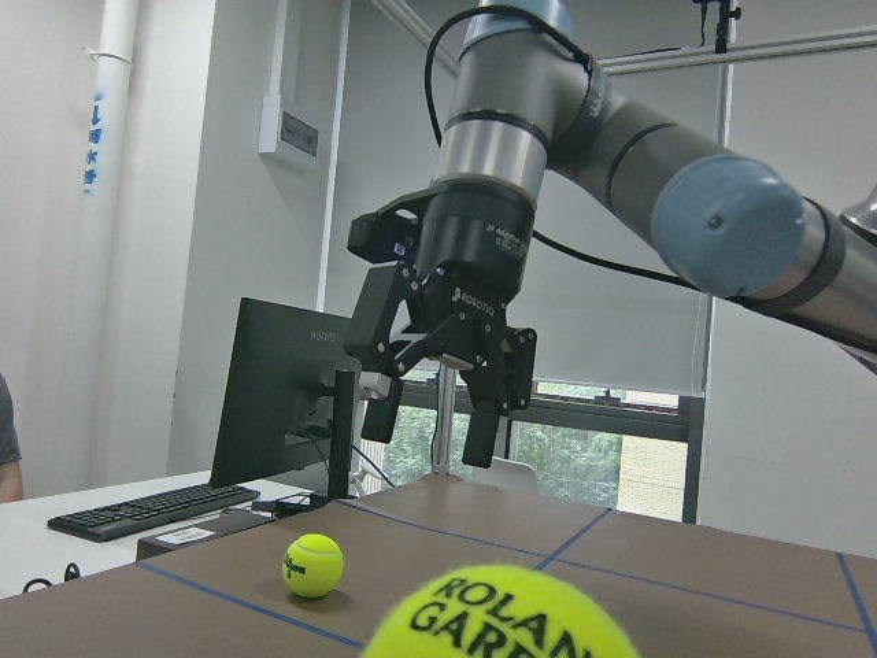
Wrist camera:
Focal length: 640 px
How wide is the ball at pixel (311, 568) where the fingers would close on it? Approximately 6.9 cm.
